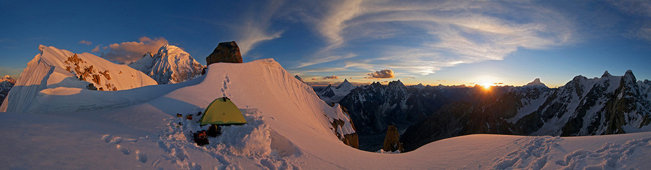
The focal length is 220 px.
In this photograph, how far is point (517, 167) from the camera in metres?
7.00

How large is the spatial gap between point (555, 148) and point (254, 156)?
35.2 feet

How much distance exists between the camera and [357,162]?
11141 mm

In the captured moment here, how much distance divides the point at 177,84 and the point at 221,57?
84.2ft

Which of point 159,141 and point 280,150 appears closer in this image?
point 159,141

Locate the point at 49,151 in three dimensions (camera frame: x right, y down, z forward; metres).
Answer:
(-6.91, 1.66, 5.46)

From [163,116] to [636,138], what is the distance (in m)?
18.2

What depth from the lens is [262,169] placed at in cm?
828

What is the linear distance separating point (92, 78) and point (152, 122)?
68.1 meters

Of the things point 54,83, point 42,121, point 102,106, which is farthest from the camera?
point 54,83

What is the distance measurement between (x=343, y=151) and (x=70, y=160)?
1116 cm

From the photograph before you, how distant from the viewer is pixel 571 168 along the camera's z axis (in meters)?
5.81

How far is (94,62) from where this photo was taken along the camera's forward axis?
233 ft

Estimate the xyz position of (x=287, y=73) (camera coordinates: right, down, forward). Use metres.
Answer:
(-7.38, -2.20, 41.78)

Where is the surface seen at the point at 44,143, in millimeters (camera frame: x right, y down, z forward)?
(-7408, 1540, 5730)

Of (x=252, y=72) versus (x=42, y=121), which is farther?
(x=252, y=72)

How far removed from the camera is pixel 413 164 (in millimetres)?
10195

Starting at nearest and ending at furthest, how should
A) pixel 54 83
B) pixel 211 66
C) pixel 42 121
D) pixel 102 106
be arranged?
pixel 42 121 → pixel 102 106 → pixel 211 66 → pixel 54 83

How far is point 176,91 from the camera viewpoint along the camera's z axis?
1769 cm

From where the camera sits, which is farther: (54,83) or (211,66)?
(54,83)

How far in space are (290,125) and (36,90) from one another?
49.3 metres

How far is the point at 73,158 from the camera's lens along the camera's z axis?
543 centimetres

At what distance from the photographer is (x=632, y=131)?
166 ft
